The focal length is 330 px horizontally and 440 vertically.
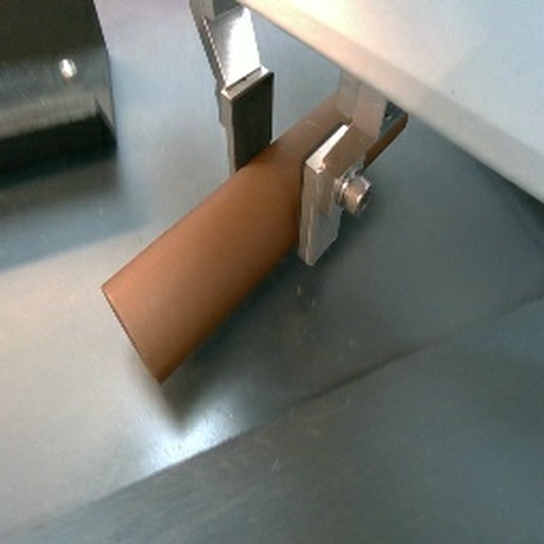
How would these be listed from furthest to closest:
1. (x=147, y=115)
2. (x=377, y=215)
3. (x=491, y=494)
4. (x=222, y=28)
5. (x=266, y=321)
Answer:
(x=147, y=115) > (x=377, y=215) > (x=266, y=321) > (x=222, y=28) > (x=491, y=494)

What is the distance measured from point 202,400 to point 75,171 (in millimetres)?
126

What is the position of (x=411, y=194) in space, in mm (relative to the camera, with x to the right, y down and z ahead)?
(80, -32, 181)

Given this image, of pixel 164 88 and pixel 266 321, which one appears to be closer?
pixel 266 321

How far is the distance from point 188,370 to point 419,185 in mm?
144

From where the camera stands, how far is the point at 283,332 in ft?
0.473

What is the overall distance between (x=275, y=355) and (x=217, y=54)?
92 millimetres

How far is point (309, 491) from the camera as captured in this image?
0.090 metres

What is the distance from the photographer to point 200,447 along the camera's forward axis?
12.3 cm

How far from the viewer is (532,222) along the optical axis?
0.571 feet

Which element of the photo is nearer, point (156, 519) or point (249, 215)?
point (156, 519)

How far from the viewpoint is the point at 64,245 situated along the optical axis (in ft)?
0.529

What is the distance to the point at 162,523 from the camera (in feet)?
0.306

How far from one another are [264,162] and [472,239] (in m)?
0.112

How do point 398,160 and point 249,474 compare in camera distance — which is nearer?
point 249,474

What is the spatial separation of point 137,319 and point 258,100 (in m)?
0.081

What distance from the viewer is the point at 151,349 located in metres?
0.109

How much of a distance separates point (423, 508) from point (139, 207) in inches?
6.15

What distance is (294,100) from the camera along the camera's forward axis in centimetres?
21.5

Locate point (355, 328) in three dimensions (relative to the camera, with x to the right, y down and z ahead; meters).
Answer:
(0.040, 0.019, 0.146)

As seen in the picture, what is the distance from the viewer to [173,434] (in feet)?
0.410

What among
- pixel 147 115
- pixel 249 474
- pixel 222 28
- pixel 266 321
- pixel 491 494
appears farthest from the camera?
pixel 147 115

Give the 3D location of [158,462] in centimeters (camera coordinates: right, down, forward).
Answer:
(-3.9, 5.2, 12.0)
